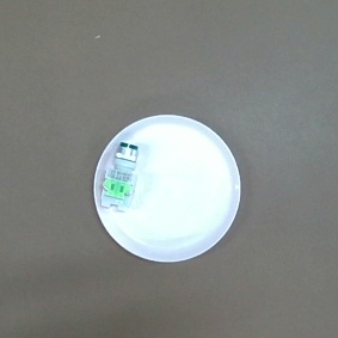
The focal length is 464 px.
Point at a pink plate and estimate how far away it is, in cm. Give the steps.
Pixel: (185, 221)
Edge pixels: (93, 188), (240, 188)
Apparent size = 240 - 93 = 147 px
True size ≈ 18.5 cm
Distance = focal length × true size / apparent size = 464 × 18.5 / 147 = 58.4 cm
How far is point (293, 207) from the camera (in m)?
0.595
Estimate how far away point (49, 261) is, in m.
0.609
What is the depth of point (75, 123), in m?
0.591
